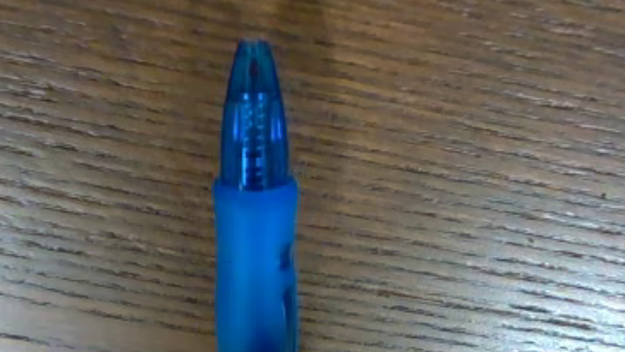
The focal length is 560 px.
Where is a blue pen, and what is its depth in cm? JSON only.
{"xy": [256, 186], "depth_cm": 7.2}
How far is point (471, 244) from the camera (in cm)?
8.3
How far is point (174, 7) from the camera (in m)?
0.071
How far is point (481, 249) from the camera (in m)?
0.083
